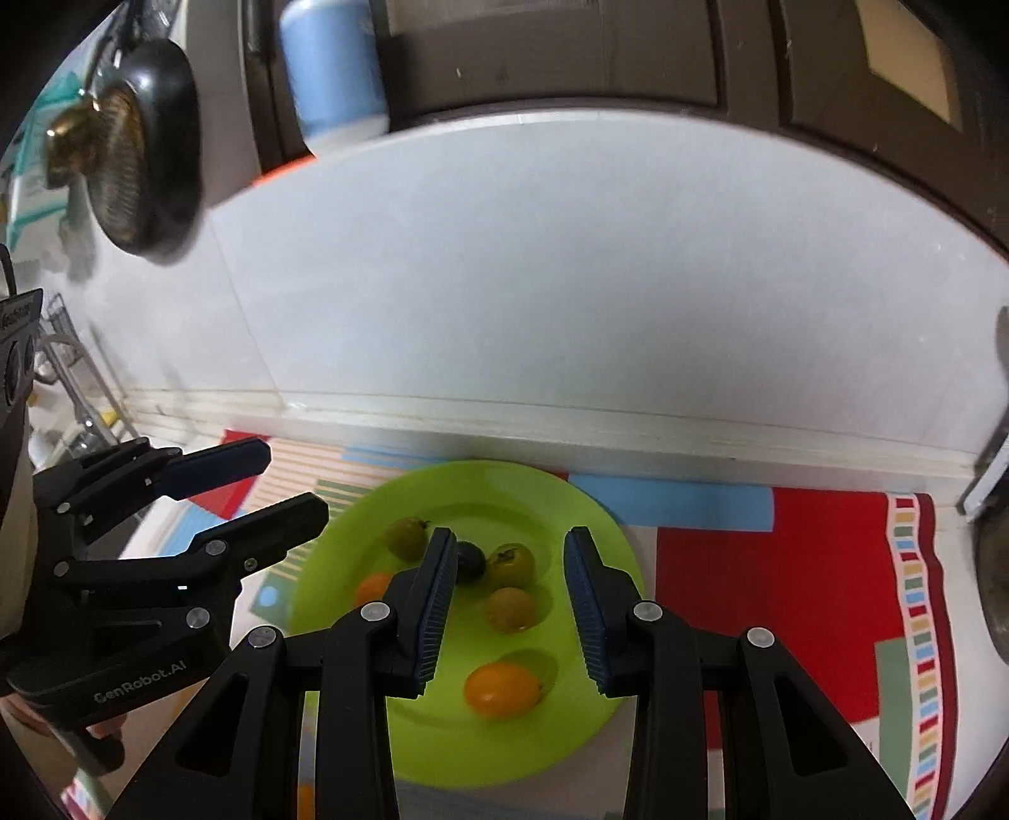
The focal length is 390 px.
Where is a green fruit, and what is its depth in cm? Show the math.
Position in the image: (509, 565)
Opposite edges: (487, 567), (535, 563)
Size in pixels = sqrt((535 - 487)**2 + (567 - 563)**2) = 48 px
True size ~ 2.8 cm
Depth = focal length * true size / size in pixels = 390 * 2.8 / 48 = 22.8 cm
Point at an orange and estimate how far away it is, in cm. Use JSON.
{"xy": [499, 690], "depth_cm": 15.7}
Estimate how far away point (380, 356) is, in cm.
26.6
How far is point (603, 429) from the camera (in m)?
0.26
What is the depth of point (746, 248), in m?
0.16
